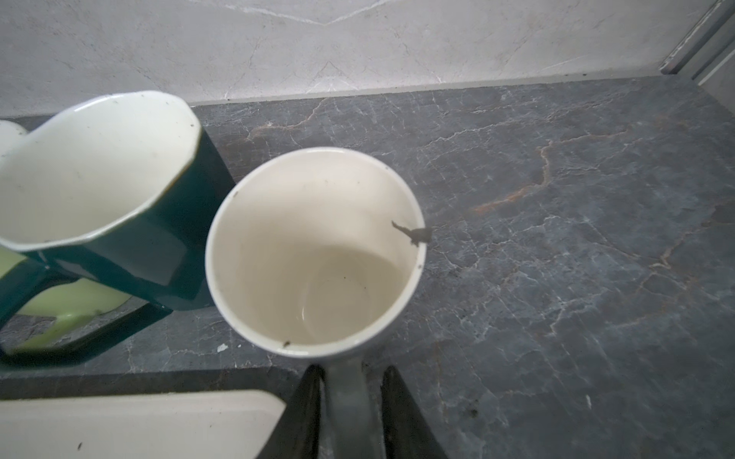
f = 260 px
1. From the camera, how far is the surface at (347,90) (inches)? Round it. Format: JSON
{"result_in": 13}
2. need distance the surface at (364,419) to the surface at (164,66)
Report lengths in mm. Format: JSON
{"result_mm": 398}
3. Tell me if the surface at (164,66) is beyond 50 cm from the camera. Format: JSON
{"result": false}
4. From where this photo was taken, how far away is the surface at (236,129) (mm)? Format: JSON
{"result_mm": 286}
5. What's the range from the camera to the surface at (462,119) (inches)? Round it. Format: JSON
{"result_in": 11}
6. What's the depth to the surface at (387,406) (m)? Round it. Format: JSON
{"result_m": 0.08}
